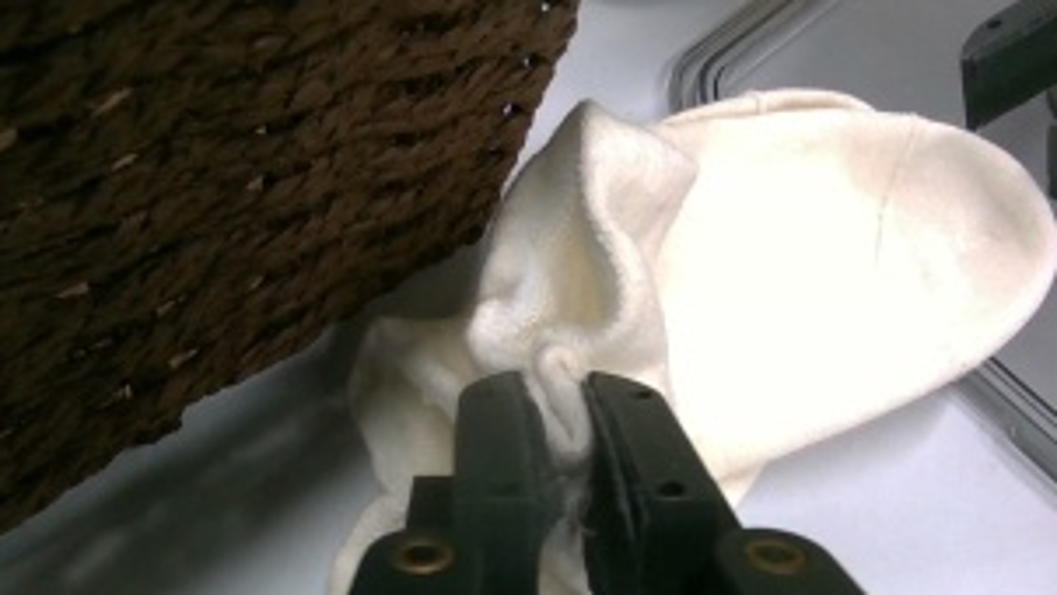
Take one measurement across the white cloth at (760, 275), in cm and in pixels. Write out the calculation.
Real size ~ 14.5 cm
Edges: (350, 390), (1040, 197)
Size in the image = sqrt((1040 - 350)**2 + (390 - 197)**2) = 716 px
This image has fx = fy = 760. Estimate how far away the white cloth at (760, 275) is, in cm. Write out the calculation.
Depth = focal length * real size / size in the image = 760 * 14.5 / 716 = 15.4 cm
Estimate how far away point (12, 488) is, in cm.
11.2
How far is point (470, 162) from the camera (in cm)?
14.3
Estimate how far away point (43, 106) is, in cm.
6.6
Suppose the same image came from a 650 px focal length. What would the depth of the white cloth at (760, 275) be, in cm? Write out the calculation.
Depth = focal length * real size / size in the image = 650 * 14.5 / 716 = 13.2 cm
